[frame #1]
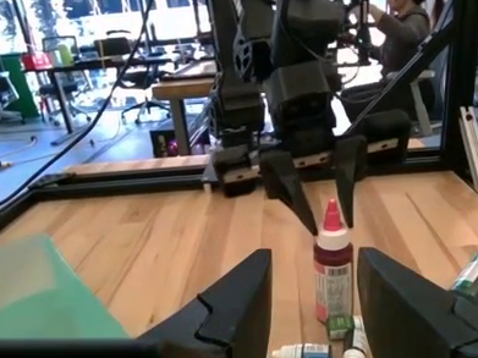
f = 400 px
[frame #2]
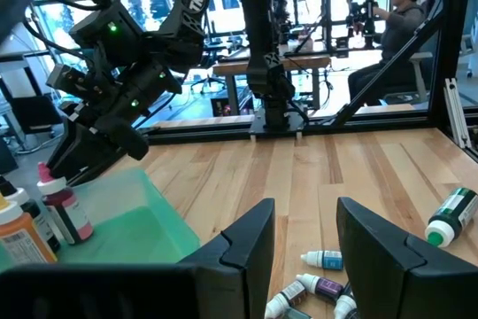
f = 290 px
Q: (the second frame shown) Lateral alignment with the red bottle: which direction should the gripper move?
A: Left
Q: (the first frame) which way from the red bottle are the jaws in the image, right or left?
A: Left
